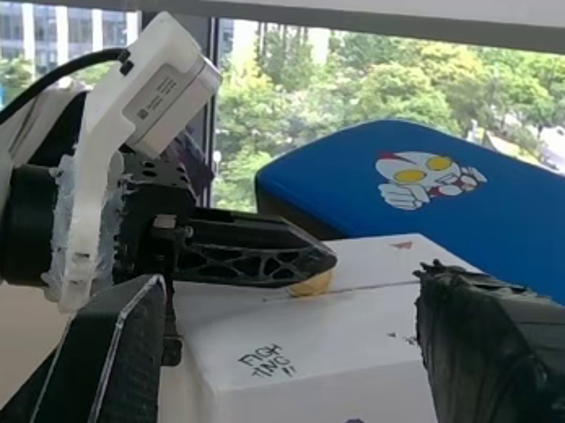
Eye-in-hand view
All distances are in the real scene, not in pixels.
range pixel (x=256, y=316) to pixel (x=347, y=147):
33.1 centimetres.
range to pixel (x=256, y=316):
24.5 centimetres.
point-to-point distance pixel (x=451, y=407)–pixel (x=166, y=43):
14.8 centimetres.
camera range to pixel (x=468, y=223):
44.9 centimetres.
